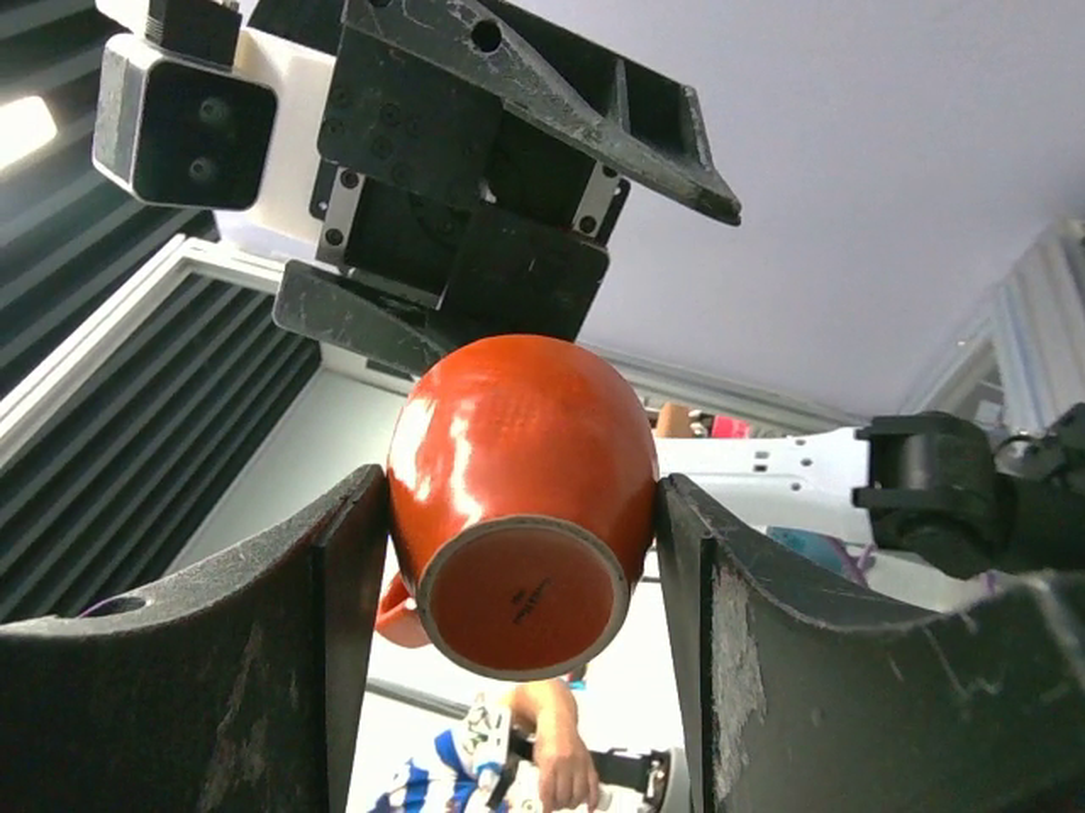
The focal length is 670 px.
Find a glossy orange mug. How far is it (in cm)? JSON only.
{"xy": [526, 470], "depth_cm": 12.0}
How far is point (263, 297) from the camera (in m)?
3.064
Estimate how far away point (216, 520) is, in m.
3.064
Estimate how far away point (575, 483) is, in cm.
12.2
